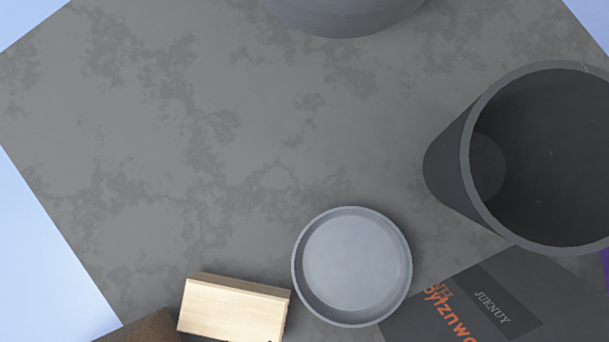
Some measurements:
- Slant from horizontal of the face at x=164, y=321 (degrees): 90
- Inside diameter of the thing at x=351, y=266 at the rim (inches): 2.4
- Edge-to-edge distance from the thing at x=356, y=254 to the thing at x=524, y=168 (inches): 1.0
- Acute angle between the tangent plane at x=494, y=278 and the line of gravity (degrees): 22
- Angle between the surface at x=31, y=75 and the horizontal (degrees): 0
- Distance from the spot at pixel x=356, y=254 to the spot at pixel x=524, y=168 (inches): 3.8
